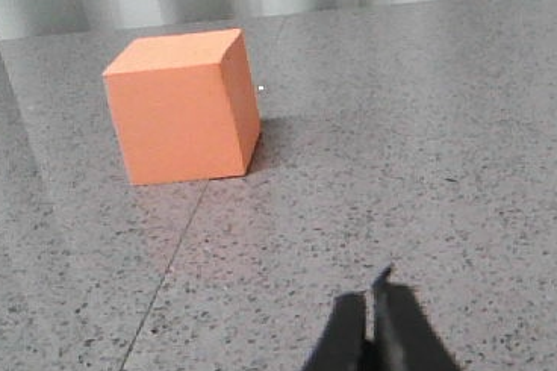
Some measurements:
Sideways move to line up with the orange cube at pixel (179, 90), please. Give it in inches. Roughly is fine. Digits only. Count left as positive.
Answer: 4
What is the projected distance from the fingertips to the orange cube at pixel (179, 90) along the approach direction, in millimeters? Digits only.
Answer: 255
